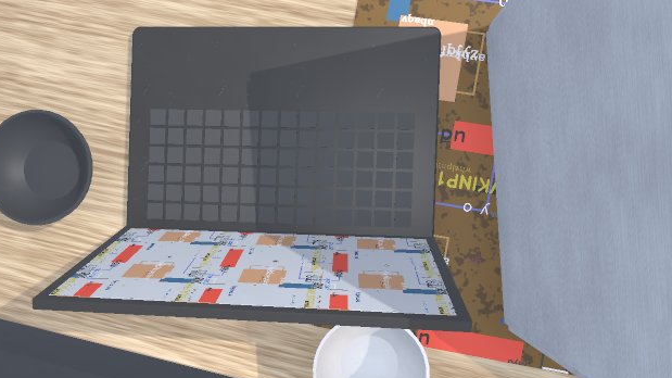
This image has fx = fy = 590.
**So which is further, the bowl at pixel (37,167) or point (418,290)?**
The bowl at pixel (37,167) is farther.

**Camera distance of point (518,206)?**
Looks like 20.6 inches.

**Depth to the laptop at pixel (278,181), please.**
Depth: 23.0 inches.

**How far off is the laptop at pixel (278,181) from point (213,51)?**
About 5.8 inches, straight-line.

